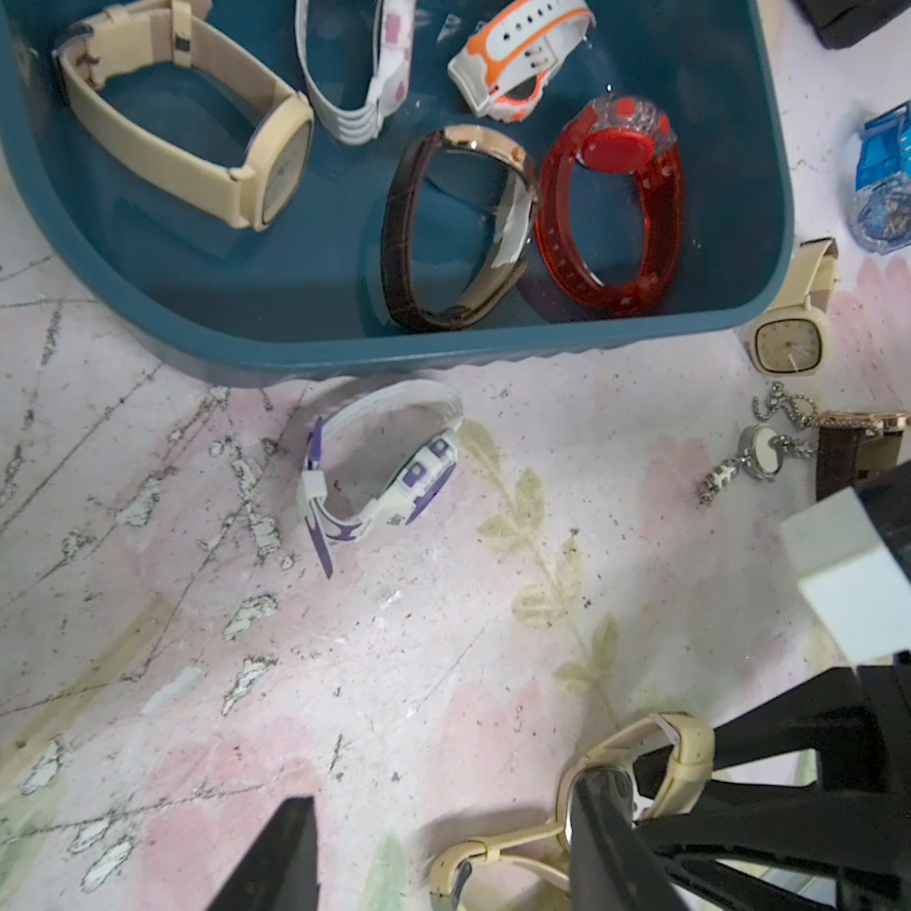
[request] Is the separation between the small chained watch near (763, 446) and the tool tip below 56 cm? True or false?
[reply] True.
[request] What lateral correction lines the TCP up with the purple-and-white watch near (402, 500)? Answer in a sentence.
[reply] Centering the tool tip on the purple-and-white watch near (402, 500) calls for a sideways translation of 1.3 cm left.
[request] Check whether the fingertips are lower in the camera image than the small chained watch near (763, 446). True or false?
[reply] True.
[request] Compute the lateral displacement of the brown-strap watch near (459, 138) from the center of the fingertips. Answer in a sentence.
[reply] The side offset from the fingertips to the brown-strap watch near (459, 138) works out to 0.5 cm right.
